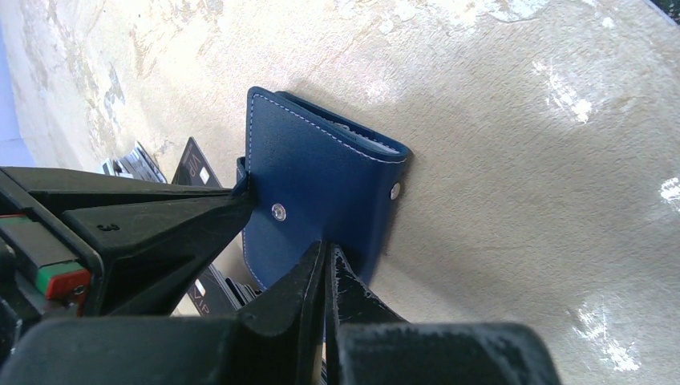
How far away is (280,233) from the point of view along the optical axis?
0.168m

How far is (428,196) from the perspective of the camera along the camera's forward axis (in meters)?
0.127

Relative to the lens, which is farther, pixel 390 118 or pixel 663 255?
pixel 390 118

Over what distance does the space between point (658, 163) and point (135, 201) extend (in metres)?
0.157

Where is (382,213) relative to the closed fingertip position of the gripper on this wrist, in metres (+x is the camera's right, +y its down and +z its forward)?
(0.022, -0.017, -0.018)

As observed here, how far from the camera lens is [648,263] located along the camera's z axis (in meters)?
0.090

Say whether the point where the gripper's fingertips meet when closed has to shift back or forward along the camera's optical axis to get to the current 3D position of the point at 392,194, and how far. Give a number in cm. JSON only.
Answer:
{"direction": "back", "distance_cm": 2.1}

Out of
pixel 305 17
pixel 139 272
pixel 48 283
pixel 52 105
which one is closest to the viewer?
pixel 48 283

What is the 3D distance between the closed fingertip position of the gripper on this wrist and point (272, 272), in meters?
0.050

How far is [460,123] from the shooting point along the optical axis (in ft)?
0.367

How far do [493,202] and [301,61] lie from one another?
98 mm

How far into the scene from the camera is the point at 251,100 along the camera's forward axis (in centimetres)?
15.0

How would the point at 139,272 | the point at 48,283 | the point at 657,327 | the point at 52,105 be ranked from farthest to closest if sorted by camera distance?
the point at 52,105, the point at 139,272, the point at 657,327, the point at 48,283

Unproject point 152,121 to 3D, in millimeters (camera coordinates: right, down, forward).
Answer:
(-147, -56, 260)

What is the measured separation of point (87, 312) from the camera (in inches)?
3.23

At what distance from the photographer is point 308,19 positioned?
0.460 feet

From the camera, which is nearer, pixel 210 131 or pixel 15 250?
pixel 15 250

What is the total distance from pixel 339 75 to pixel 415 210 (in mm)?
61

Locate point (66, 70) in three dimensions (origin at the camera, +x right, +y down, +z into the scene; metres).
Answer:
(-0.299, -0.133, 0.366)

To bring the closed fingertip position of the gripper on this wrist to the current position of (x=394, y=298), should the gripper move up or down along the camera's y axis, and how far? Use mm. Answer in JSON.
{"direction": "down", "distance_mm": 21}

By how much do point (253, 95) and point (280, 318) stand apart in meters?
0.105

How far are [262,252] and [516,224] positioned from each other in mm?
125

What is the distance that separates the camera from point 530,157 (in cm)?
10.1

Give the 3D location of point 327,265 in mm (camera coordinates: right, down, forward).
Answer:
(-7, 26, 125)

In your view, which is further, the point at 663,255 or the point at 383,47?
the point at 383,47

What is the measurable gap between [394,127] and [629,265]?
0.269 feet

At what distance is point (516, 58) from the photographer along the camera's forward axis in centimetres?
9.7
